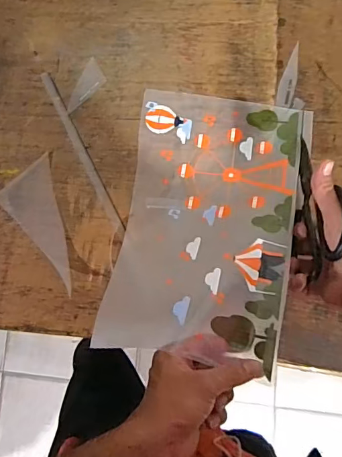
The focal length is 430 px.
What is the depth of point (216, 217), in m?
0.486
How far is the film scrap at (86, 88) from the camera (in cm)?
60.4
